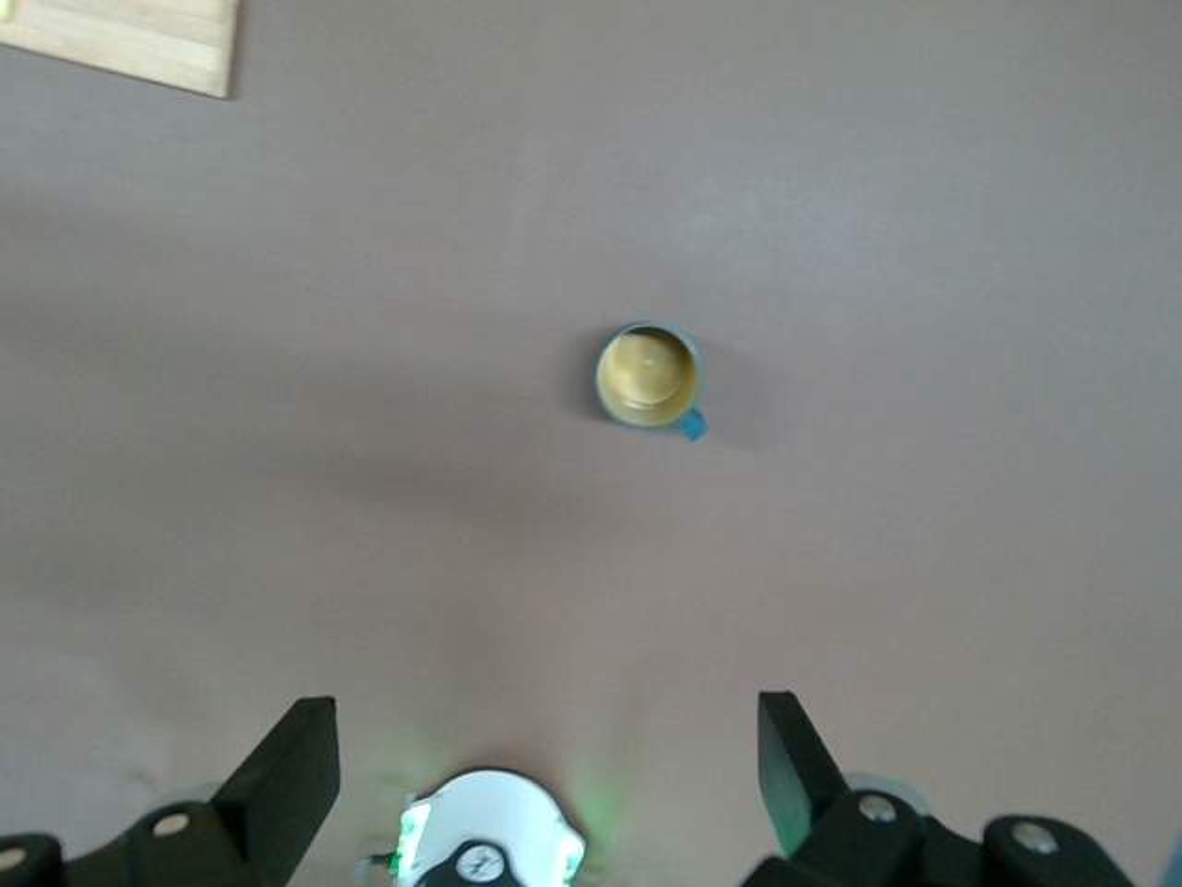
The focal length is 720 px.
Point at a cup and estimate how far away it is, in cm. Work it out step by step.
Location: (651, 364)
Endpoints: (644, 429), (668, 325)
Apparent size = √((668 - 644)² + (429 - 325)²) = 107 px
Actual size ≈ 9.4 cm
Distance from the camera = focal length · actual size / apparent size = 720 · 9.4 / 107 = 63.3 cm
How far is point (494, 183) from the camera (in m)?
0.611
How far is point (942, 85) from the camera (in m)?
0.572
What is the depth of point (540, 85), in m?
0.592
